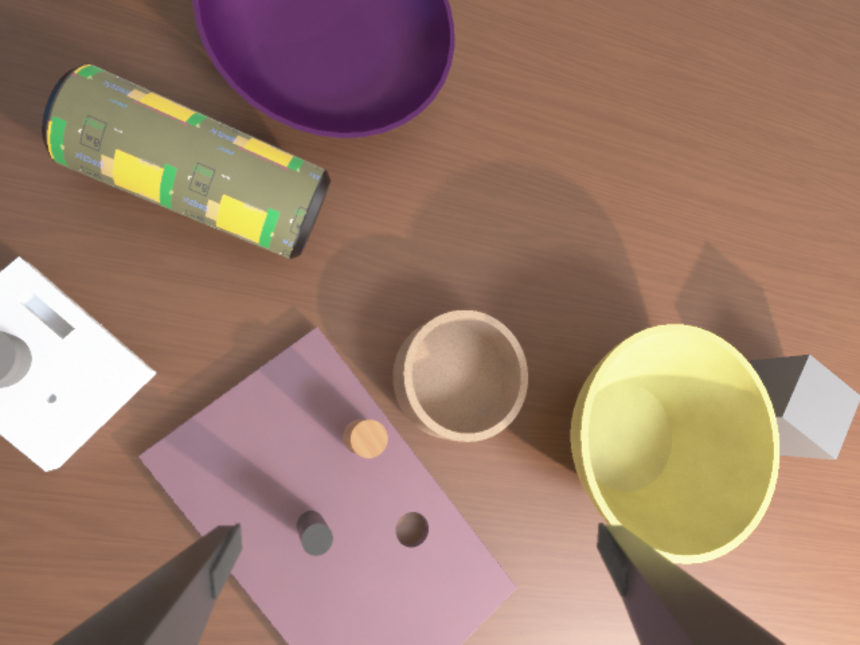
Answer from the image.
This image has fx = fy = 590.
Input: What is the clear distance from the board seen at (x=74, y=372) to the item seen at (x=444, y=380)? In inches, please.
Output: 5.1 inches.
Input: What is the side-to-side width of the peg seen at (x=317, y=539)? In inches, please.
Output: 0.6 inches.
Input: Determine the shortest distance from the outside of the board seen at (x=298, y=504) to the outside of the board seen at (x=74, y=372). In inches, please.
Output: 1.0 inches.
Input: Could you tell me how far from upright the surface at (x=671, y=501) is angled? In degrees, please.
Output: 31 degrees.
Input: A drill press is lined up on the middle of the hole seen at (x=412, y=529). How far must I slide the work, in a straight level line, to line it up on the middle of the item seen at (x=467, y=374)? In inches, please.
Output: 3.6 inches.
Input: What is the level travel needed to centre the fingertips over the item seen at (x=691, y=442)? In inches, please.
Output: 7.5 inches.
